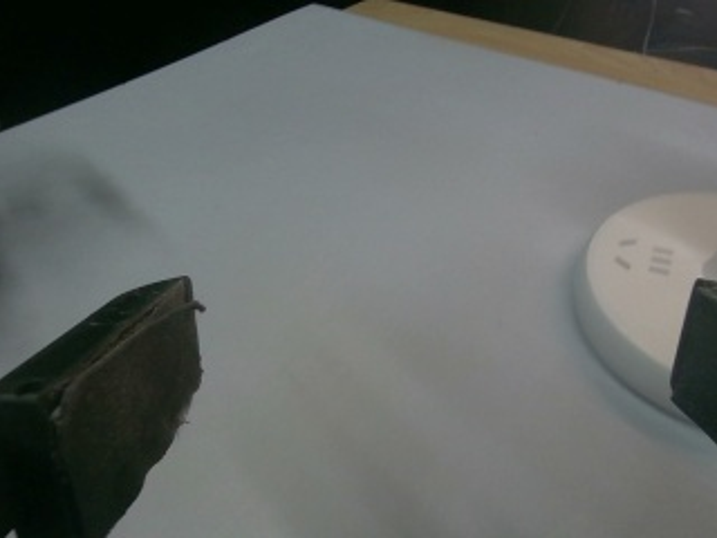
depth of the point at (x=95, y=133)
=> 17.0 inches.
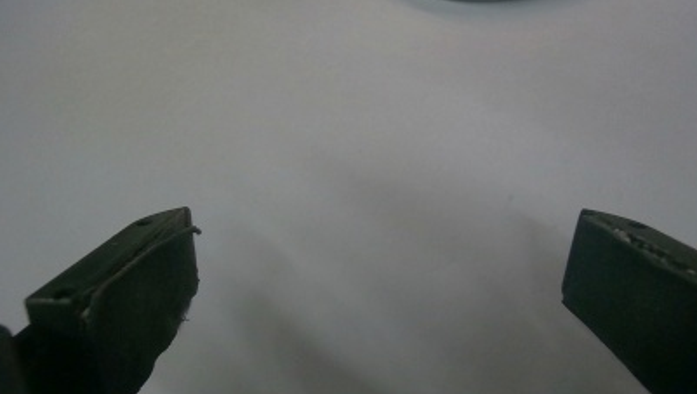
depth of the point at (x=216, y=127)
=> 6.5 inches.
